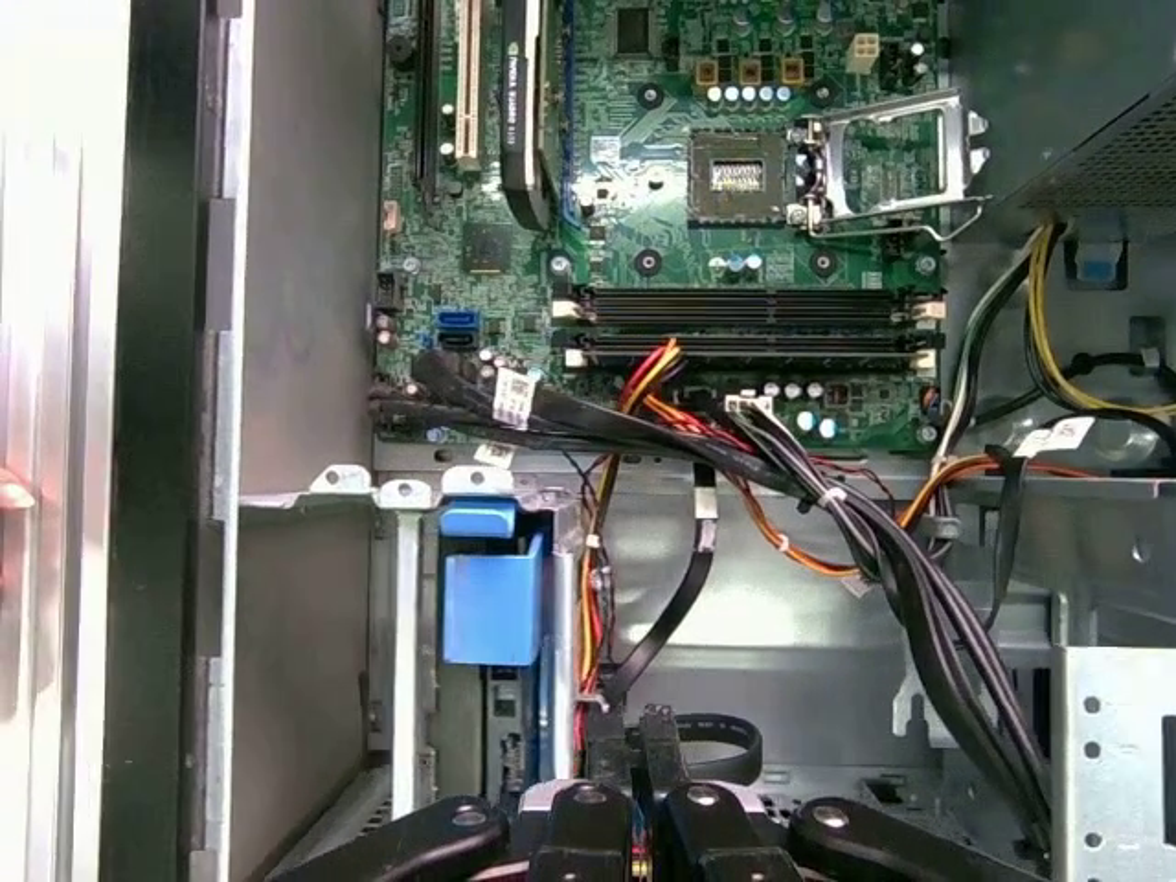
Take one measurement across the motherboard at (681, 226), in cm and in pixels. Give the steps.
Physical span ≈ 22.5 cm
Edges: (381, 226), (910, 226)
Apparent span = 910 − 381 = 529 px
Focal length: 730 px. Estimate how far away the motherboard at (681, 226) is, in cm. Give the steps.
Distance = focal length × physical span / apparent span = 730 × 22.5 / 529 = 31.0 cm
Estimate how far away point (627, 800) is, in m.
0.11
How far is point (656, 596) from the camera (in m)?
0.33
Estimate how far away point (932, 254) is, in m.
0.31
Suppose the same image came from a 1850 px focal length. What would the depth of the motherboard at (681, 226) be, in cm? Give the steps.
Distance = focal length × physical span / apparent span = 1850 × 22.5 / 529 = 78.7 cm
